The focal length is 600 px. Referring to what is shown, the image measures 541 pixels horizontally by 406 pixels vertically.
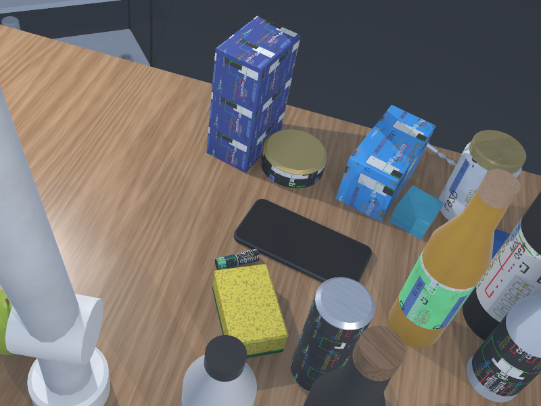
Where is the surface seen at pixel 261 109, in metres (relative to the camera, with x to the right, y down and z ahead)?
(-0.011, -0.114, 0.722)

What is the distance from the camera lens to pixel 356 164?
72.5 centimetres

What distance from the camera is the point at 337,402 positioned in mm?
412

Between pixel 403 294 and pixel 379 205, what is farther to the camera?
pixel 379 205

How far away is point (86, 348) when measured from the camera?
1.526 feet

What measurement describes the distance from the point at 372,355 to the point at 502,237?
0.467 metres

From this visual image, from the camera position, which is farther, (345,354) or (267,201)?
(267,201)

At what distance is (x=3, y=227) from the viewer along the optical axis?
31.0 centimetres

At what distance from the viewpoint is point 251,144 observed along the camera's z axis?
0.751 m

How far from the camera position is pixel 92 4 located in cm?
237.6

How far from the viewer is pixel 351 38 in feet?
8.145

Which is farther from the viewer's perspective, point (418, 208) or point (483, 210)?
point (418, 208)

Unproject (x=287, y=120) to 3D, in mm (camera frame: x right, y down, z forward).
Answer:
(25, -120, 870)

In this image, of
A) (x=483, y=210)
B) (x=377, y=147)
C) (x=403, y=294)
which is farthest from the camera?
(x=377, y=147)

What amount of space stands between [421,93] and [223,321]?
188.0 cm

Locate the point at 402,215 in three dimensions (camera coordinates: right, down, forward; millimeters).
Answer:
(166, 16, 746)

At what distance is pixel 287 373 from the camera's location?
60.5 cm

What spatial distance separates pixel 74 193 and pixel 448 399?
0.485 meters

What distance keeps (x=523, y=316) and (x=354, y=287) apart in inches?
6.36

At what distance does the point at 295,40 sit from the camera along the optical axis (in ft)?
2.352

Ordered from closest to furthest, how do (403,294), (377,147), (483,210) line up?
(483,210)
(403,294)
(377,147)

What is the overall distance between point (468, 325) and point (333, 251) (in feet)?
0.570

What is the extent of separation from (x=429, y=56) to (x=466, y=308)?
199.1cm
